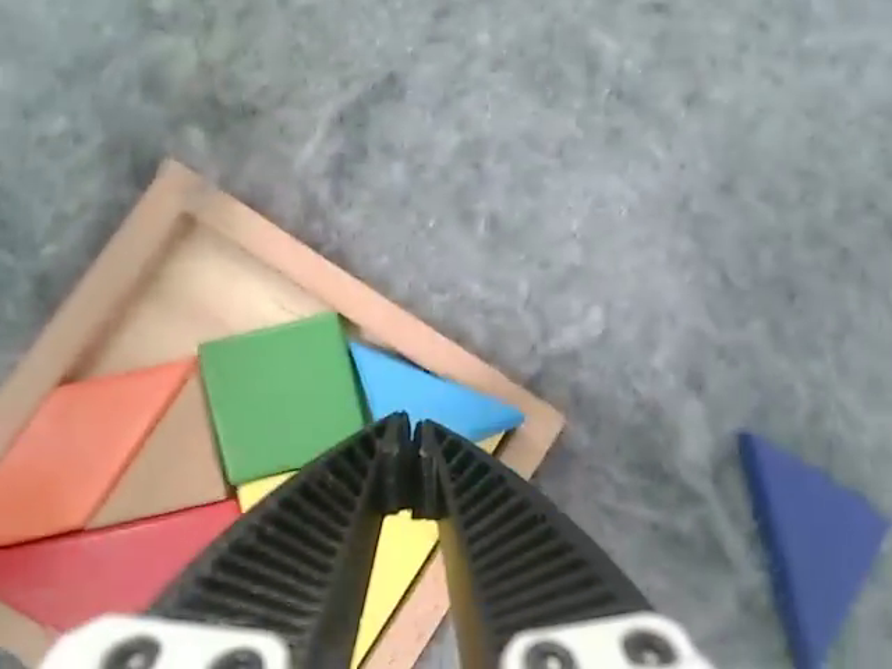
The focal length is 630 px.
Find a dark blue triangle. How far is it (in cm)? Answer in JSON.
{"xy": [809, 535], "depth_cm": 17.0}
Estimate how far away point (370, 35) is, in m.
0.176
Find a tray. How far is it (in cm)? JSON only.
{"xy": [356, 296], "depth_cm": 16.4}
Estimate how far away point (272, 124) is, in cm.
17.1
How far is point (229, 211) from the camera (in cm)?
16.1
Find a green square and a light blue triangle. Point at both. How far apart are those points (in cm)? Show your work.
Green square: at (280, 395), depth ≈ 15.7 cm
Light blue triangle: at (439, 395), depth ≈ 16.0 cm
Gap in the image plane ≈ 4.0 cm
Depth gap = 16.0 − 15.7 = 0.3 cm
Total distance = √(gap in the image plane² + depth gap²) = √(4.0² + 0.3²) = 4.0 cm
